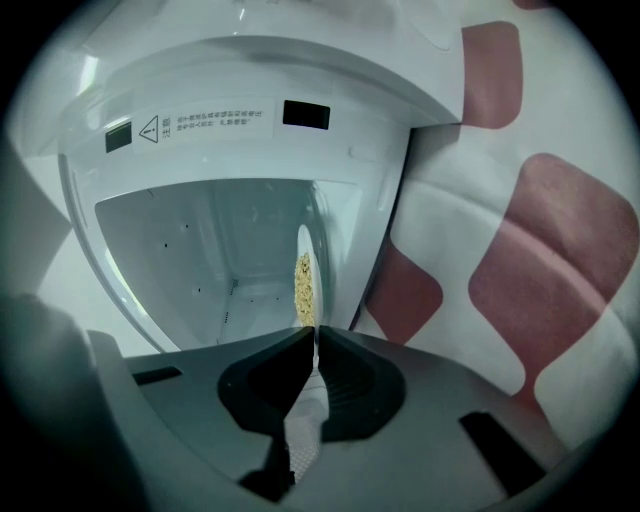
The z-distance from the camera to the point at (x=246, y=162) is 6.2 cm.
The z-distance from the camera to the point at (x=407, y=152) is 8.4 cm.
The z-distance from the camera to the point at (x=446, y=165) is 6.3 cm.
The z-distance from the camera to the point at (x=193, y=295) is 22.0 cm.
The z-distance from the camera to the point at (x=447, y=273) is 7.3 cm.
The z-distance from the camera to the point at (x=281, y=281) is 41.1 cm.
